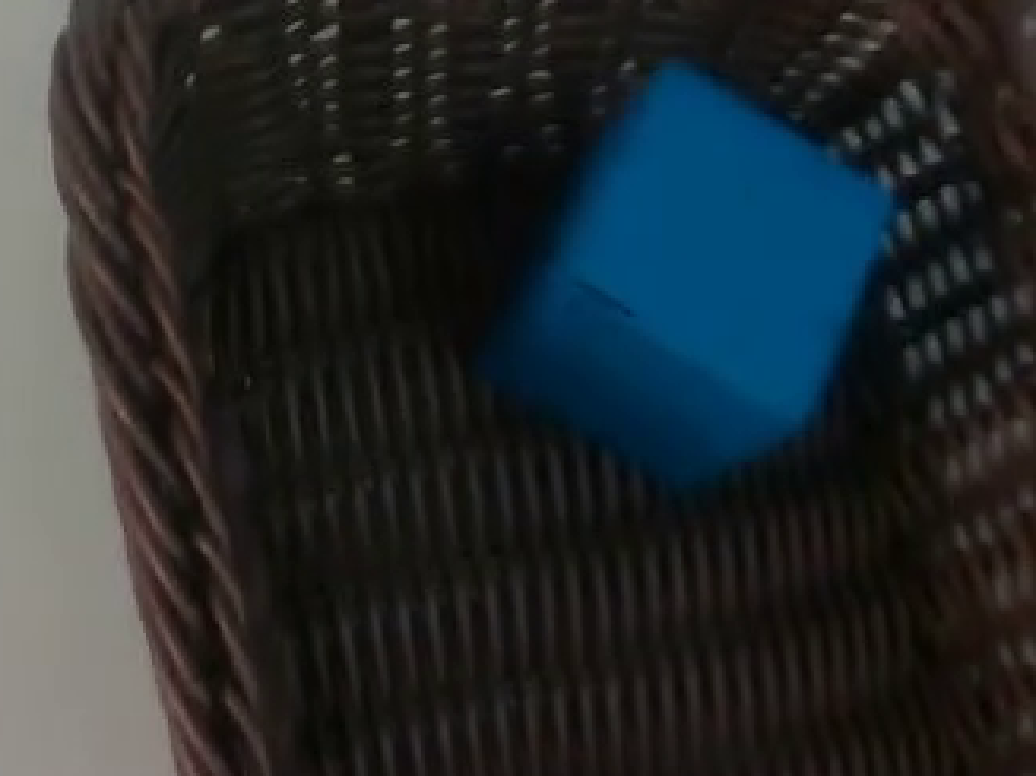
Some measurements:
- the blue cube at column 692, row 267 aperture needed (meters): 0.054
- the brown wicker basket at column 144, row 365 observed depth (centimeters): 30.4
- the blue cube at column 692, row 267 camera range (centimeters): 33.3
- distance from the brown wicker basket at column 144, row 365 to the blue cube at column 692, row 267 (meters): 0.097
